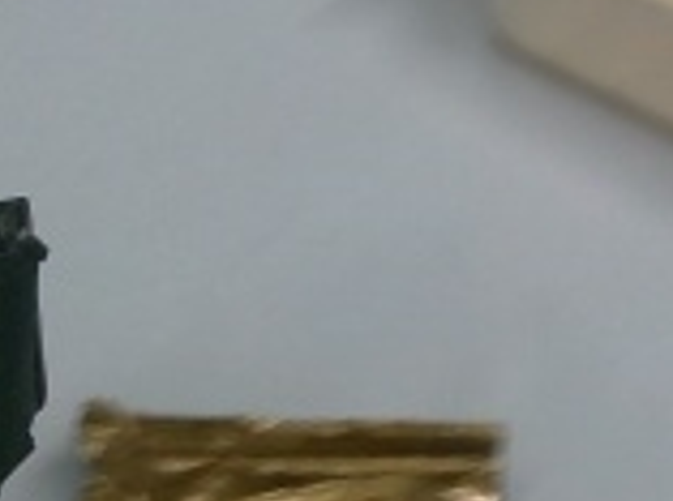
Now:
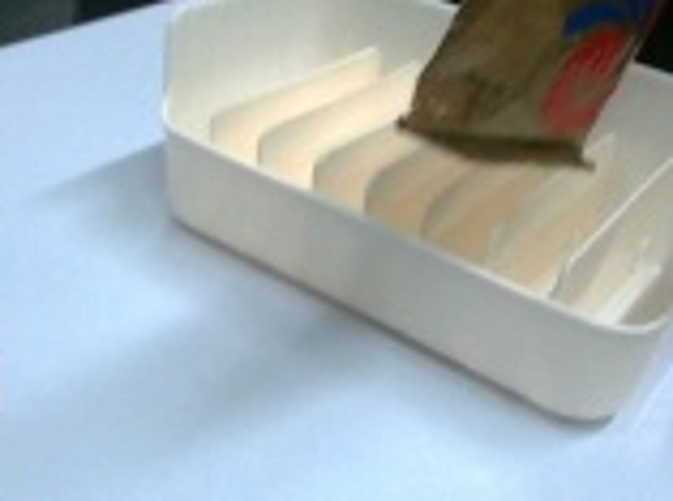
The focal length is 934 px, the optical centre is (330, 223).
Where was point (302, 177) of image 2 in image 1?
out of view
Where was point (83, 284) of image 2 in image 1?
[414, 129]
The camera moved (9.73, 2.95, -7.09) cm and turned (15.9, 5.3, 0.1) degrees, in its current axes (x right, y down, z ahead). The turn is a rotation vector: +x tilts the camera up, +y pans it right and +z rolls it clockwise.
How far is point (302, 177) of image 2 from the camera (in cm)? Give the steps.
In image 1: out of view, so can't triangulate
Estimated depth ≈ 37.6 cm
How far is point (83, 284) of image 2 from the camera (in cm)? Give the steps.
In image 1: (414, 129)
Lens distortion: small
Corrected for the turn = (414, 129) rotated by (-15.9, -5.3, -0.1) degrees = (327, 390)
Parallax in x = 327 - 83 = 244 px
Pixels from centre = 327 - 330 = -3 px
Depth = (focal length × move right - pixels from centre × move ahead) / parallax = (934 × 9.73 - (-3) × (-7.09)) / 244 = (9087.82 - 21.27) / 244 = 9066.55 / 244 = 37.2 cm
